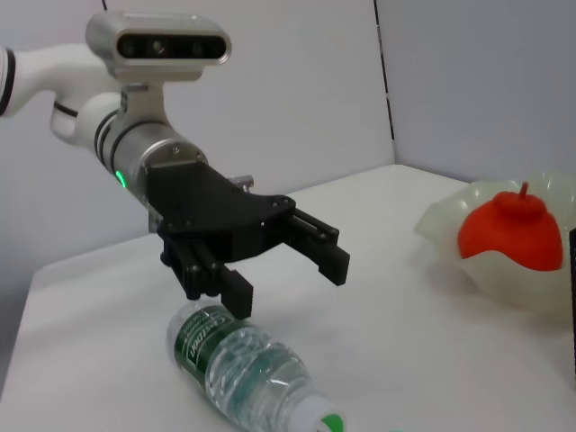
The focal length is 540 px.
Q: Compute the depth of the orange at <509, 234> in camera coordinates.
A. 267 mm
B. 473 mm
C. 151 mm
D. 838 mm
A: B. 473 mm
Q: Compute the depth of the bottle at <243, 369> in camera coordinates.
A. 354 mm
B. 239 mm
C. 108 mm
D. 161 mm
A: A. 354 mm
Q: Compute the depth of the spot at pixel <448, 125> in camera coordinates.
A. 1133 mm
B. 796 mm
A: B. 796 mm
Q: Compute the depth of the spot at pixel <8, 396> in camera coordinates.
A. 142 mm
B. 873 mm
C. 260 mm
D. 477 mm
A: D. 477 mm
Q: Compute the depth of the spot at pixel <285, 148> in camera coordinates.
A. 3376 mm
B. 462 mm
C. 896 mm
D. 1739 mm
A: C. 896 mm
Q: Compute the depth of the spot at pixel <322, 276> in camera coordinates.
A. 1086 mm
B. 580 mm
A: B. 580 mm
